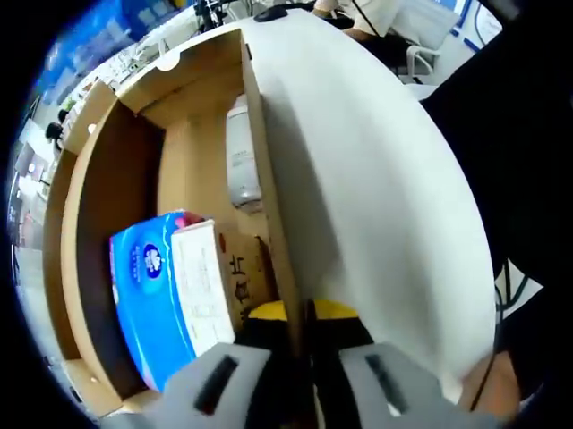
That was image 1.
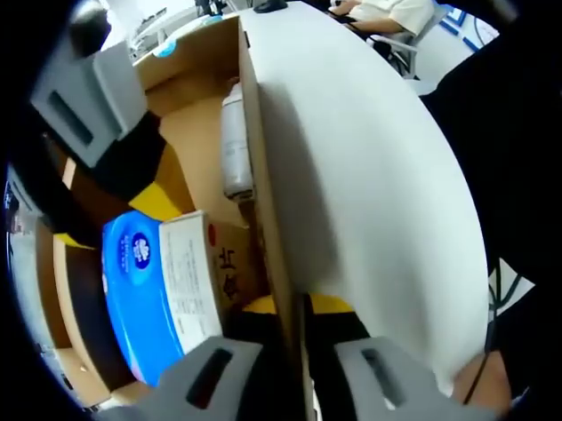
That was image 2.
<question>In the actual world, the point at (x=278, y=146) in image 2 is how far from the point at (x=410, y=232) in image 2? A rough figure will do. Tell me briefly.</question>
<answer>About 13 centimeters, straight-line.</answer>
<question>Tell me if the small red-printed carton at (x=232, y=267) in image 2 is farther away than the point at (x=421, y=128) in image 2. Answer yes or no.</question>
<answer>no</answer>
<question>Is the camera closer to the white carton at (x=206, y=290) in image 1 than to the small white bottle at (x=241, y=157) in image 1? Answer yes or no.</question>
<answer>yes</answer>
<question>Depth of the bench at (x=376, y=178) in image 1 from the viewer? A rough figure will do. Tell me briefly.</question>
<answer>The depth is 16 centimeters.</answer>
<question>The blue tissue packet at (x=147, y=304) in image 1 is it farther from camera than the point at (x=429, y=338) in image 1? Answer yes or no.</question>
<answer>no</answer>
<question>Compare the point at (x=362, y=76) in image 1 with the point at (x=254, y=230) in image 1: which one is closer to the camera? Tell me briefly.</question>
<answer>The point at (x=254, y=230) in image 1 sits closer.</answer>
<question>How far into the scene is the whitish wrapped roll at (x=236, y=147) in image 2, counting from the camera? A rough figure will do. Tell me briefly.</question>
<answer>Looks like 12 centimeters.</answer>
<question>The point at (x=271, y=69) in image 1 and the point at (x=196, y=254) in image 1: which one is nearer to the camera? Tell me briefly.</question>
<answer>It's the point at (x=196, y=254) in image 1.</answer>
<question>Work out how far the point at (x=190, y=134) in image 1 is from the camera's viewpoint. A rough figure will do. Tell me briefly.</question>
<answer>Approximately 18 centimeters.</answer>
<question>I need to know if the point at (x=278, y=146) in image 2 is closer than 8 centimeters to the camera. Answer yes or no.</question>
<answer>no</answer>
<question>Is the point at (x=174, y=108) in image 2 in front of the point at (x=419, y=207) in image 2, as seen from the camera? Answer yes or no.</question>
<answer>no</answer>
